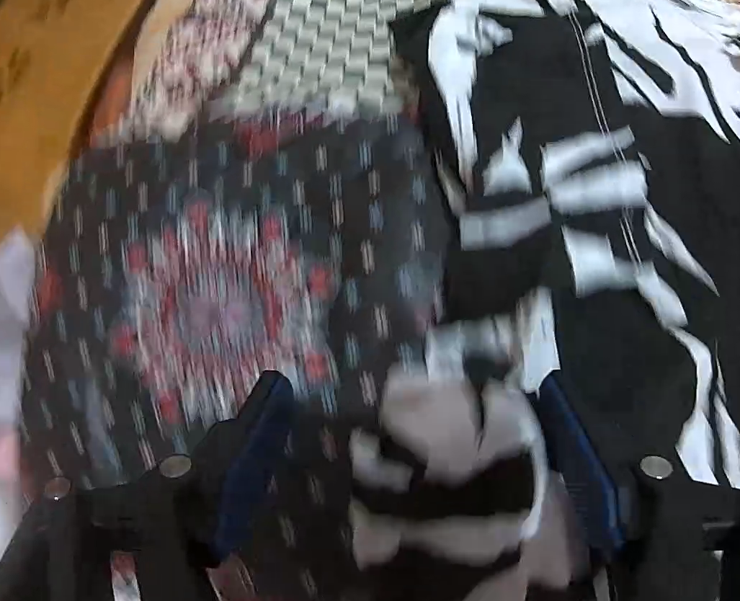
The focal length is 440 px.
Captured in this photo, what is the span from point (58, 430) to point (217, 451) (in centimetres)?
14.3

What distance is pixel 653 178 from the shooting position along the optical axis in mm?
162

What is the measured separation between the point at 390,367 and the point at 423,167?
0.09 meters

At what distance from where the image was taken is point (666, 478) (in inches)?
2.54

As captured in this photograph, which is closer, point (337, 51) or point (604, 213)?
point (604, 213)

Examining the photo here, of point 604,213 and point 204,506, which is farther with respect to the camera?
point 604,213

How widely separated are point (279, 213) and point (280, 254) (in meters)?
0.02

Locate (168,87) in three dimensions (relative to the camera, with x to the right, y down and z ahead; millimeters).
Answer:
(-141, -140, 254)

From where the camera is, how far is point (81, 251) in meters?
0.18

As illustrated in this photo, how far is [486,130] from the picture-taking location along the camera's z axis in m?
0.17

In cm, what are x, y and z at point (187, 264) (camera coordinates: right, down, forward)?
(-8.0, -1.4, 18.3)

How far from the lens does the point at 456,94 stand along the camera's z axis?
18.3 centimetres

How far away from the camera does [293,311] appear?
0.18 meters

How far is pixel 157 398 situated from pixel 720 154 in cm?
28.1

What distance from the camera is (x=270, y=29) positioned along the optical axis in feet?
0.96

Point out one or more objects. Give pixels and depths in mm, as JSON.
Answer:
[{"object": "black-and-white patterned garment", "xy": [666, 204], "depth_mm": 158}, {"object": "patchwork bedcover", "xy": [242, 262], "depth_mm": 188}]

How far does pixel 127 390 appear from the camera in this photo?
0.17 metres
